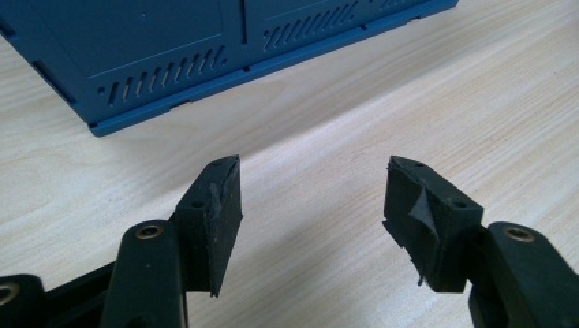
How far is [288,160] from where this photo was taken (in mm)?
149

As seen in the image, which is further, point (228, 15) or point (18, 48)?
point (228, 15)

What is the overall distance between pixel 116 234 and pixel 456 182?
0.534 feet

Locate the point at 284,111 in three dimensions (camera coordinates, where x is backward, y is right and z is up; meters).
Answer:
(-0.162, -0.002, 0.029)

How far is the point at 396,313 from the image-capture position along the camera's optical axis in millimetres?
121

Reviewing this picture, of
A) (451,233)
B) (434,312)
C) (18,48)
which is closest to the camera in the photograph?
(451,233)

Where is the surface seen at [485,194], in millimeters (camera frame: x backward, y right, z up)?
(-149, 99, -16)

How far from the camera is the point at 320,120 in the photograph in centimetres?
16.1

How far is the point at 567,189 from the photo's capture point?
6.07 inches

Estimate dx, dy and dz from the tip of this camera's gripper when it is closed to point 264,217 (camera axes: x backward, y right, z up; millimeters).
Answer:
(-21, -21, -17)

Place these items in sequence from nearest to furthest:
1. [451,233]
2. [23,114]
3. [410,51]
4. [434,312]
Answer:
[451,233] < [434,312] < [23,114] < [410,51]

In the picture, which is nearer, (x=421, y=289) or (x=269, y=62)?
(x=421, y=289)

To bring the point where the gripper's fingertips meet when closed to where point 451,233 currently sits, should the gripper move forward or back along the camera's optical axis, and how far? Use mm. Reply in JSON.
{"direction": "back", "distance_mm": 42}

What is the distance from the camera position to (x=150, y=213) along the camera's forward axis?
132 mm

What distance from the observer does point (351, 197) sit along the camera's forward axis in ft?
0.468

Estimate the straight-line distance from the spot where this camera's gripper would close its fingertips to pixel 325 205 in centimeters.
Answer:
3.0

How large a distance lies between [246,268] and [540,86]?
208 millimetres

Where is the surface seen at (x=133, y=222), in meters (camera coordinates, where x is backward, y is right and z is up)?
(-0.129, -0.068, -0.026)

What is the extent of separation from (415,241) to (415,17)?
17.5 cm

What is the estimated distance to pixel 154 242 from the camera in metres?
0.061

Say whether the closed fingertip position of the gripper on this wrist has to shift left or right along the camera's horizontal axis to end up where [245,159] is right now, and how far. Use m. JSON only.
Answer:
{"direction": "left", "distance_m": 0.031}

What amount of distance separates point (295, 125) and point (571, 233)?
14.5 cm

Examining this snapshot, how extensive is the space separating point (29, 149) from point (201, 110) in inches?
3.24

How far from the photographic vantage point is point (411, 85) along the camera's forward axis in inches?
6.98

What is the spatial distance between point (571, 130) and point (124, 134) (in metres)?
0.248

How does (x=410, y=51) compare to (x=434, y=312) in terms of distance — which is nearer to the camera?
(x=434, y=312)

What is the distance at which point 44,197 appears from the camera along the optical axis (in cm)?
13.1
